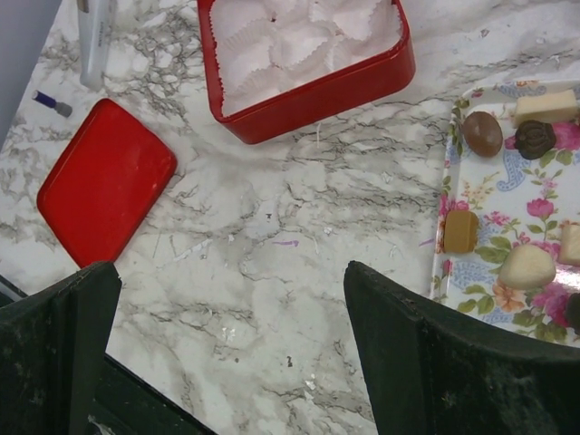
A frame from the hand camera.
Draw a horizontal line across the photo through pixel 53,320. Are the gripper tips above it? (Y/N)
Y
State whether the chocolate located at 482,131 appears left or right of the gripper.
right
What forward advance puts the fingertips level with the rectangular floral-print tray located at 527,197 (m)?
0.116
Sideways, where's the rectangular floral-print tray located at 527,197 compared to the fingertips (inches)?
8.5 right
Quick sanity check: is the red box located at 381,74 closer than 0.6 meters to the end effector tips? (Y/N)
Y
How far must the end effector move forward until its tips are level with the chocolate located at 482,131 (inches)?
6.2
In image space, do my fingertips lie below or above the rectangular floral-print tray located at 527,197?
below
